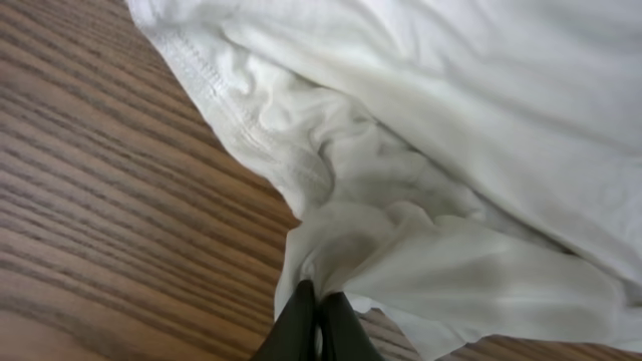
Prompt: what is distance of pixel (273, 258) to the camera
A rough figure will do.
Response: 6 inches

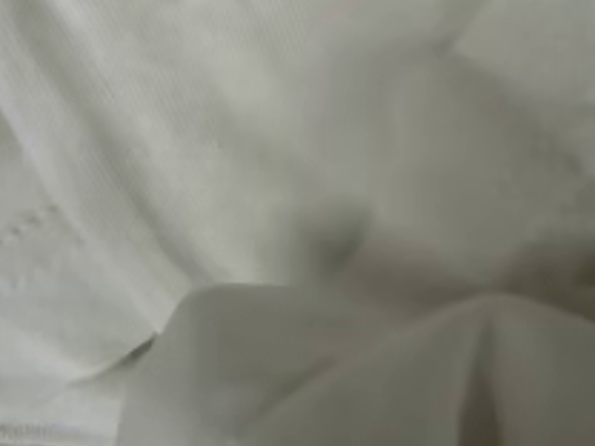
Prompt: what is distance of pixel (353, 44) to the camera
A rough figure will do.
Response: 4 inches

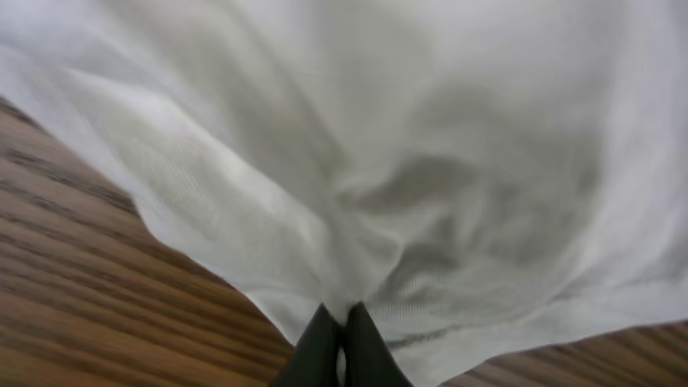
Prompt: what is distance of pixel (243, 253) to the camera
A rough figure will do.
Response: 3 inches

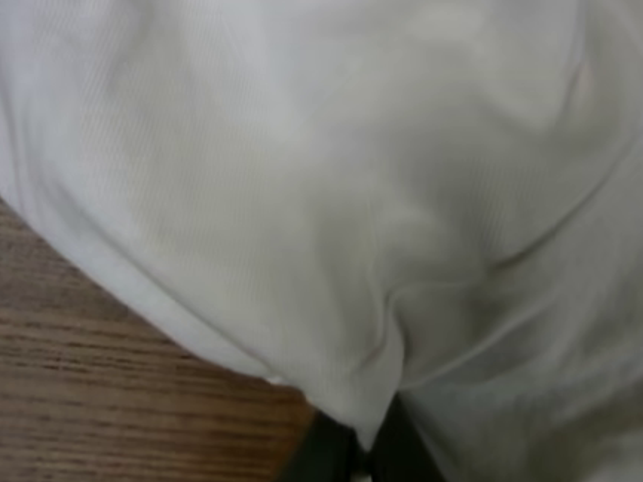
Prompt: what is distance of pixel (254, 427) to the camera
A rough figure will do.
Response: 4 inches

